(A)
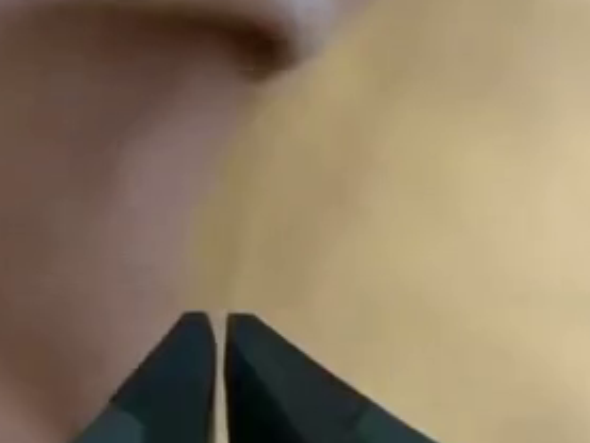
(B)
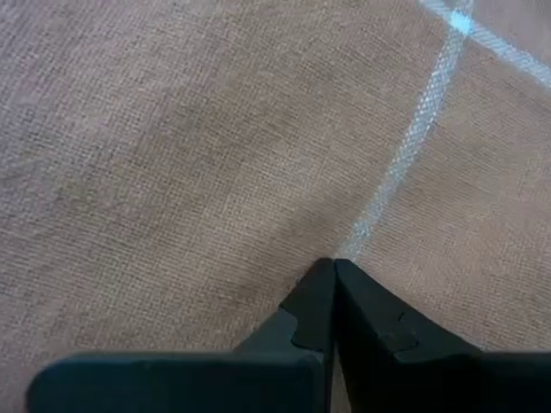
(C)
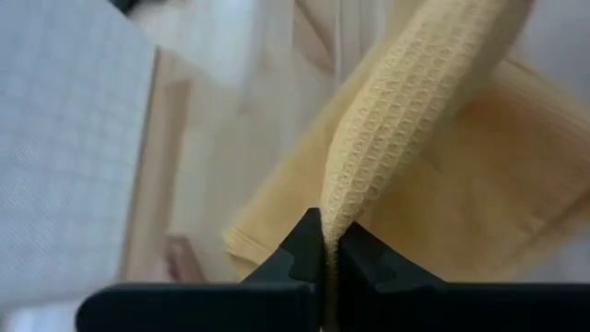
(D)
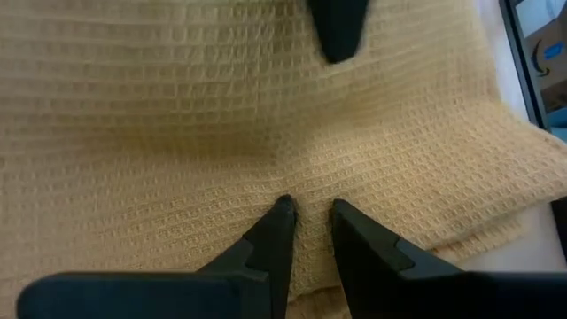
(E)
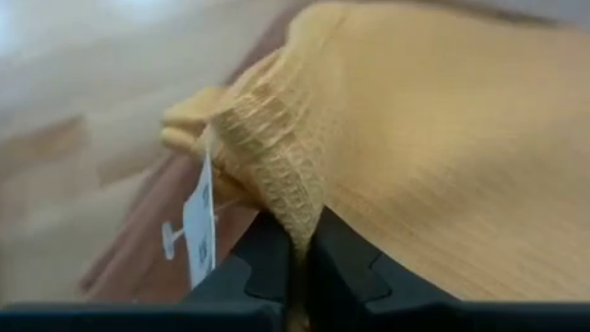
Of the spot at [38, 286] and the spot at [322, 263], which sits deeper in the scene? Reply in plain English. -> The spot at [38, 286] sits farther back.
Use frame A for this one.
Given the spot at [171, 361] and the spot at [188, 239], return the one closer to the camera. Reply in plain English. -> The spot at [171, 361] sits closer.
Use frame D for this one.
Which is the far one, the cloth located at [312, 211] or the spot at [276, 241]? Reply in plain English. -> The cloth located at [312, 211] is deeper.
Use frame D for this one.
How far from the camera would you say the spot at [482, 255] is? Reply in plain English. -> About 0.129 m from the camera.
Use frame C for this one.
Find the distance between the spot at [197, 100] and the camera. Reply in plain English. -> About 0.346 m.
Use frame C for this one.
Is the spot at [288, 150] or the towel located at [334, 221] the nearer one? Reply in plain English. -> The towel located at [334, 221], I think.
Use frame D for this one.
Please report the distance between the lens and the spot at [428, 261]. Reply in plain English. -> The depth is 0.062 m.
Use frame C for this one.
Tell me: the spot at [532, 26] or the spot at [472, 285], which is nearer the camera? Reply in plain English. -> The spot at [472, 285] is closest.
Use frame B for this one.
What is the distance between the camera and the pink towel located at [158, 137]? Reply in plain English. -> I'd estimate 0.103 m.
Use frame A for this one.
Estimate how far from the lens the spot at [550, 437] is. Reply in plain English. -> It's roughly 0.194 m from the lens.
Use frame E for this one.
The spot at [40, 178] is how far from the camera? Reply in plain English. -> The depth is 0.217 m.
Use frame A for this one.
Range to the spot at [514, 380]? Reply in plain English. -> 0.196 m from the camera.
